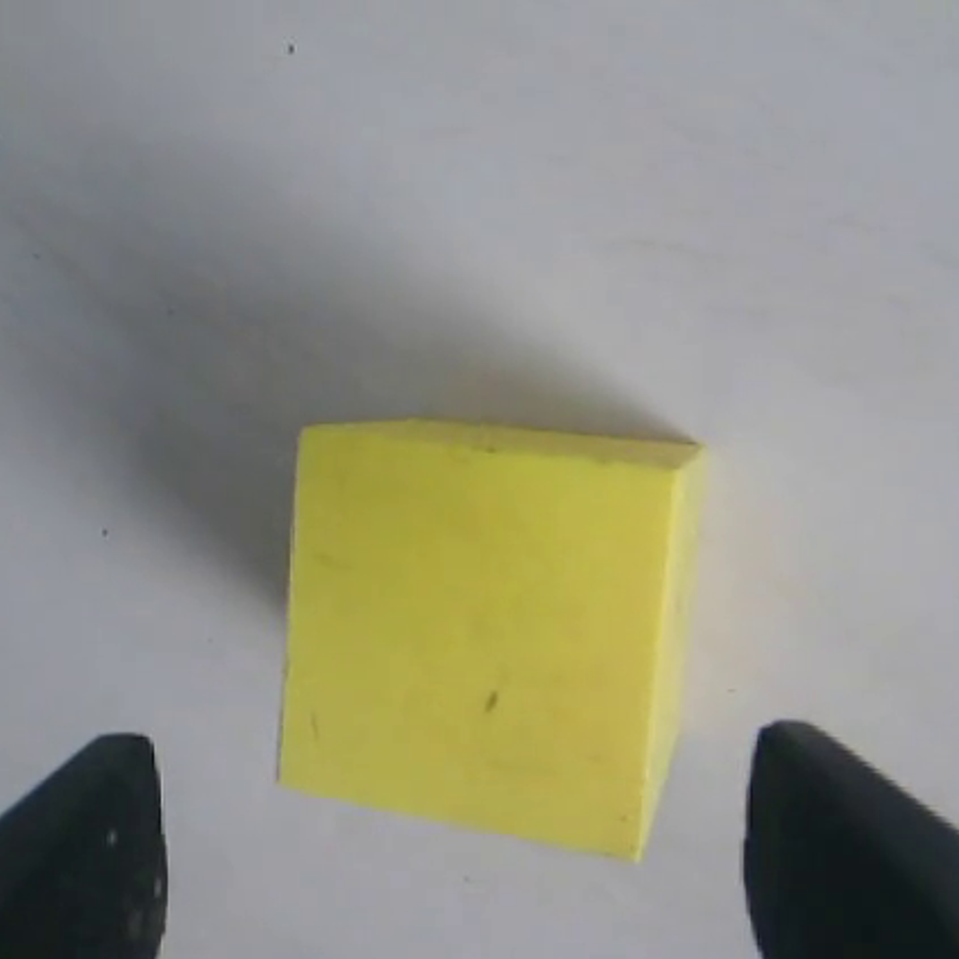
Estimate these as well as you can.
fingertip distance (the yellow cube located at column 493, row 588) ... 5.4 cm
